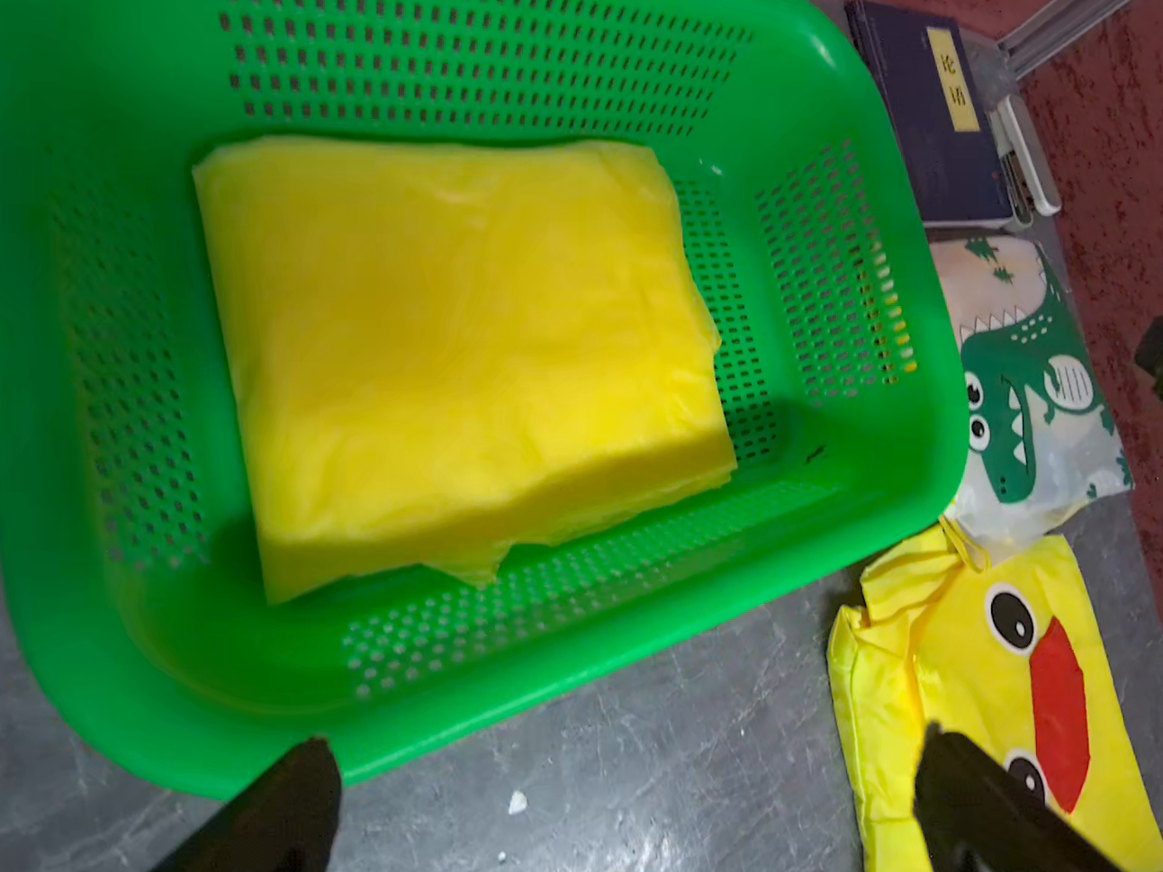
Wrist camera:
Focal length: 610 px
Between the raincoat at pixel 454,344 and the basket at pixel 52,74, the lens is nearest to the basket.
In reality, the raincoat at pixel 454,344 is 23.0 cm wide.
